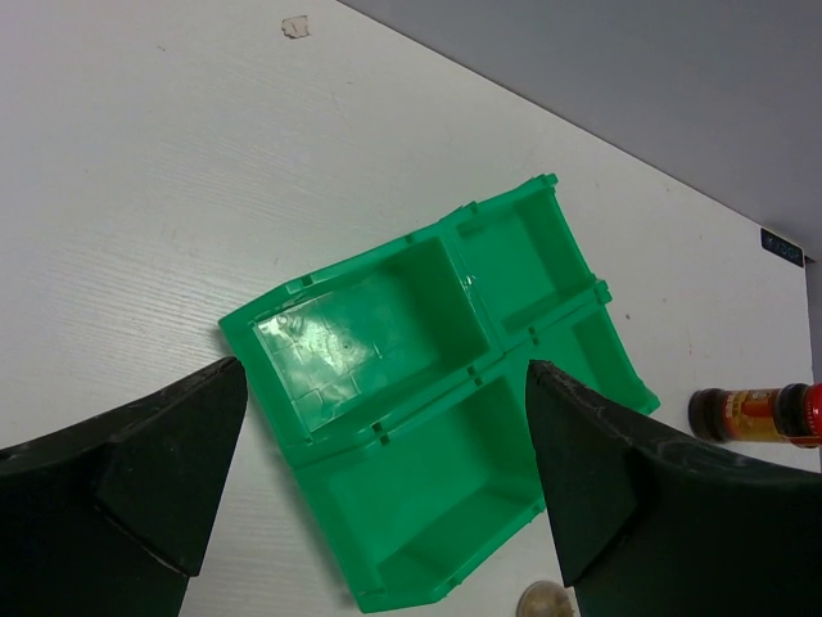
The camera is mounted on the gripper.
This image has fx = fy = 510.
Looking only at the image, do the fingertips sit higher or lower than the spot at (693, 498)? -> higher
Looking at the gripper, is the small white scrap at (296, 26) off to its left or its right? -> left
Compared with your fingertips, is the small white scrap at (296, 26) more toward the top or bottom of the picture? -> top
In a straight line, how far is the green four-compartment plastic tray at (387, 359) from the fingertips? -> approx. 0.292 m
